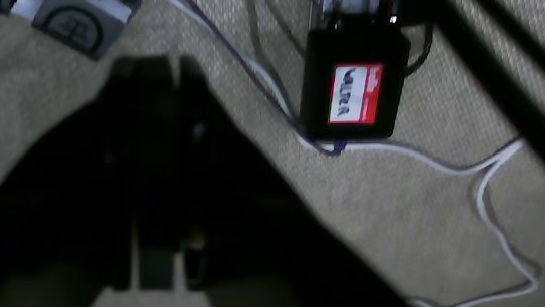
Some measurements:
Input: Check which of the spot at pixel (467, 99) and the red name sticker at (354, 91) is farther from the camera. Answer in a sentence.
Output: The spot at pixel (467, 99) is the more distant one.
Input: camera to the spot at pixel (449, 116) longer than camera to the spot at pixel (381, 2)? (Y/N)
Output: Y.
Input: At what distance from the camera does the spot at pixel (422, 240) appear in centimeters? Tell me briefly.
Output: Looks like 94.9 centimeters.
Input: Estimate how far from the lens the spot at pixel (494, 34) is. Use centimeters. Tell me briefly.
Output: 76.6 centimeters.
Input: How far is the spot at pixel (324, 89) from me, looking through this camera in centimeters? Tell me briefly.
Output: Roughly 61.5 centimeters.
